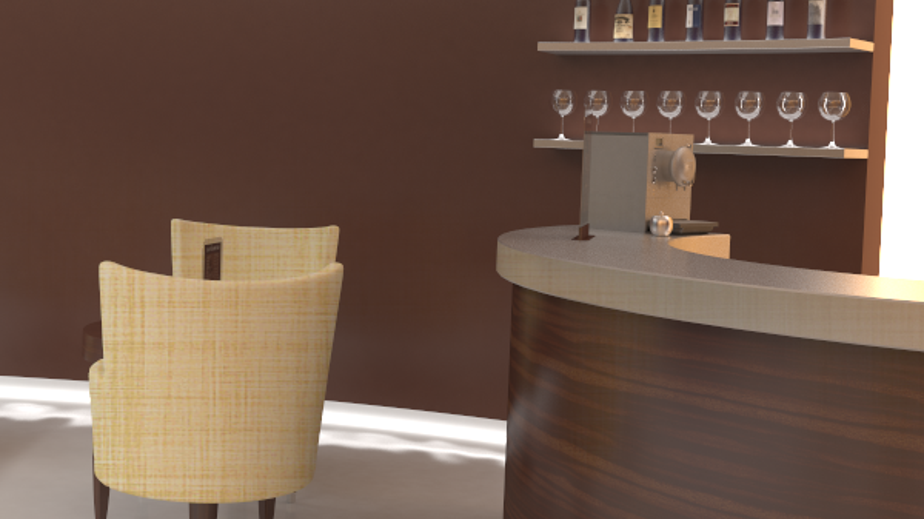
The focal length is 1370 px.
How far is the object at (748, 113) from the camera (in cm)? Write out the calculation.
Opposite edges: (751, 91), (745, 146)
Physical size ≈ 23.0 cm
Apparent size = √((751 - 745)² + (146 - 91)²) = 55 px
Distance from the camera = focal length · physical size / apparent size = 1370 · 23.0 / 55 = 572.9 cm
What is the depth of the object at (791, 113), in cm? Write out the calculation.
Opposite edges: (791, 91), (788, 148)
Physical size ≈ 22.9 cm
Apparent size = √((791 - 788)² + (148 - 91)²) = 57 px
Distance from the camera = focal length · physical size / apparent size = 1370 · 22.9 / 57 = 550.4 cm
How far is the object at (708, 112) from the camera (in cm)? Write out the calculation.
Opposite edges: (709, 90), (706, 145)
Physical size ≈ 23.0 cm
Apparent size = √((709 - 706)² + (145 - 90)²) = 55 px
Distance from the camera = focal length · physical size / apparent size = 1370 · 23.0 / 55 = 572.9 cm
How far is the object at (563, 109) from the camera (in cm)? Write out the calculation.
Opposite edges: (562, 89), (562, 139)
Physical size ≈ 22.5 cm
Apparent size = 139 - 89 = 50 px
Distance from the camera = focal length · physical size / apparent size = 1370 · 22.5 / 50 = 616.5 cm
